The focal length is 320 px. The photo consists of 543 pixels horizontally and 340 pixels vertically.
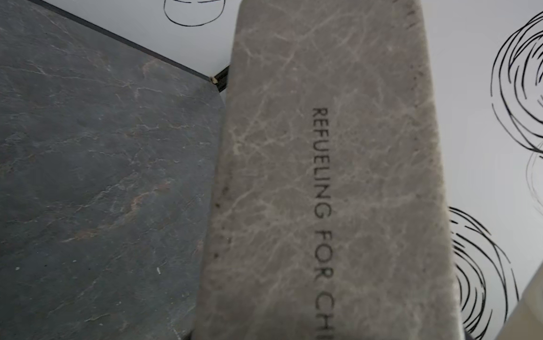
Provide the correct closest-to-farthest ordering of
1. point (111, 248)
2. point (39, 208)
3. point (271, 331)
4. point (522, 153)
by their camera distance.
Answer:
point (271, 331), point (39, 208), point (111, 248), point (522, 153)

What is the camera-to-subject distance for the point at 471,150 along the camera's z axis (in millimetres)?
596

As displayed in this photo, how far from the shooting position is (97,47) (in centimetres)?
55.4

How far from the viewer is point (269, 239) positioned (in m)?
0.092

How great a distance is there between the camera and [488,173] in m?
0.580

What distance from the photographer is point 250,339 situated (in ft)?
0.285

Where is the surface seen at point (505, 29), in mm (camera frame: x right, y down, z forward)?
(483, -273, 567)

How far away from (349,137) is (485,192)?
25.33 inches

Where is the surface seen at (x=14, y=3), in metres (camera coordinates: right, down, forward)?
(-0.324, -0.203, 0.467)

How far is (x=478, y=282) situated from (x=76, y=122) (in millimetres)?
727

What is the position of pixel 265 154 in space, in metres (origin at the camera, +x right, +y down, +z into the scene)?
(-0.001, -0.004, 0.096)

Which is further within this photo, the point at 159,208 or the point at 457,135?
the point at 457,135

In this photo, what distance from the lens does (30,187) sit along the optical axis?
0.375 meters

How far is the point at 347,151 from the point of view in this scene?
9.2cm

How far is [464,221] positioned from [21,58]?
0.750 m

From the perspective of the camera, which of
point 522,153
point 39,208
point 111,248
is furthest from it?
point 522,153

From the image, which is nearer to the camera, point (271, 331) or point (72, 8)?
point (271, 331)

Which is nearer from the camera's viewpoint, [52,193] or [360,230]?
[360,230]

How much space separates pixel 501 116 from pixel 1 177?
0.761 metres

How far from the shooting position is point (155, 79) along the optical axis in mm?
638

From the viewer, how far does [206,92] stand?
30.44 inches

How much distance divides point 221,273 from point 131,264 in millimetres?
371

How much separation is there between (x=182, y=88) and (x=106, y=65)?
0.539 ft
